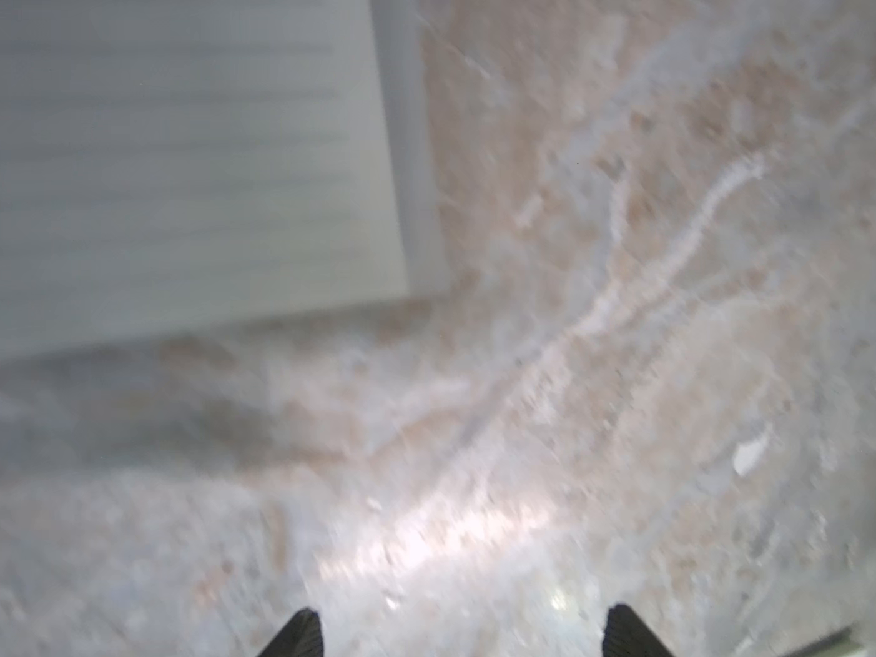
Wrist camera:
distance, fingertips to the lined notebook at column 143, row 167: 118 mm
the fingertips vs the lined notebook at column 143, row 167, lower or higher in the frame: lower
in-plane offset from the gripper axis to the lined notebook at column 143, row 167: left by 71 mm, up by 85 mm
